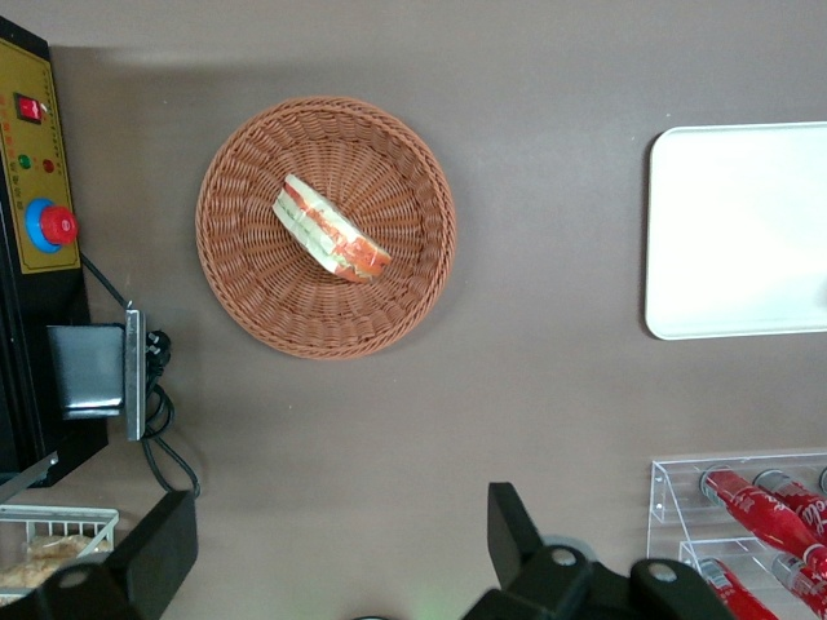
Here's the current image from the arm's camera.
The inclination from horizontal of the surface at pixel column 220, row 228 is 53 deg.
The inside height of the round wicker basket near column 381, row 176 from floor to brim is 4.3cm.
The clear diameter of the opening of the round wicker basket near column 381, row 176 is 27.7cm.
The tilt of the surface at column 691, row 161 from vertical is 89 deg.
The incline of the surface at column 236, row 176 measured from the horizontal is 53 deg.
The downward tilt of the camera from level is 82 deg.
